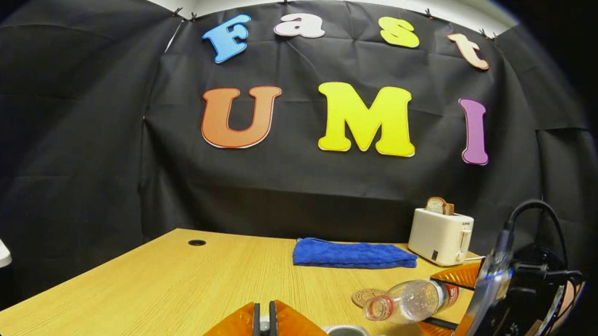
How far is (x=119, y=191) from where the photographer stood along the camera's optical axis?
69.2 cm

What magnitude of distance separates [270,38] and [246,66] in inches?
8.42

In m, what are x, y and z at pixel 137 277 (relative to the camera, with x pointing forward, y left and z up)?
(0.316, 0.309, -0.227)

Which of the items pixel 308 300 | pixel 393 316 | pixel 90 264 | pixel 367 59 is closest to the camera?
pixel 393 316

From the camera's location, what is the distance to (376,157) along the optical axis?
2.547 feet

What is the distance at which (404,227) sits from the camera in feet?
2.446

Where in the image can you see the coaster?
[367,297]

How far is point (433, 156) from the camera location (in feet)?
2.438

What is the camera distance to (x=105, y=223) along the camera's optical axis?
2.014 feet

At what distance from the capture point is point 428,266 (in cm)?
52.2

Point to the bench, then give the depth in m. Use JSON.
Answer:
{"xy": [153, 292], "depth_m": 0.278}

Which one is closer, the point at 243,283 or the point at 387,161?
the point at 243,283

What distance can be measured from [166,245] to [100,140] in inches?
20.84

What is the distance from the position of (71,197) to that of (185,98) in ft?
2.078

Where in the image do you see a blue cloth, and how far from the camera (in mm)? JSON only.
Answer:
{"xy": [352, 253], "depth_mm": 556}

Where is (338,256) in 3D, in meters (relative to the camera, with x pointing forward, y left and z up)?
(0.533, -0.104, -0.246)

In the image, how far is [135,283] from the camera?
292 millimetres

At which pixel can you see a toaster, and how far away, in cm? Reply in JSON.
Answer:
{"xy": [441, 235], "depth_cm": 53.9}

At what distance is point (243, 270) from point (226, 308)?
0.169m

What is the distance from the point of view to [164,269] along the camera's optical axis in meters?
0.383

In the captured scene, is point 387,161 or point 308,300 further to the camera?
point 387,161
